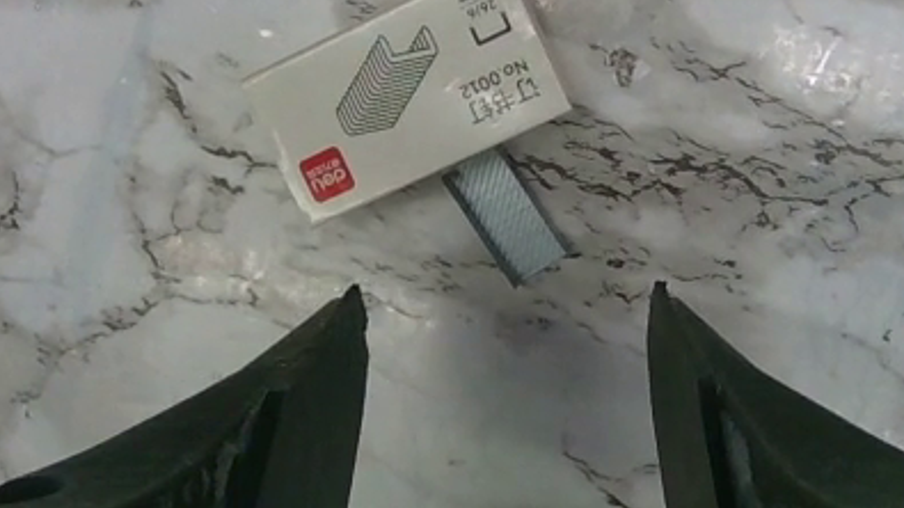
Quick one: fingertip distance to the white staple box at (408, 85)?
Approx. 4.6 centimetres
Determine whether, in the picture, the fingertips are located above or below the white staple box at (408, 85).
Below
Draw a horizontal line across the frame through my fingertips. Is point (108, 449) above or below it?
Below
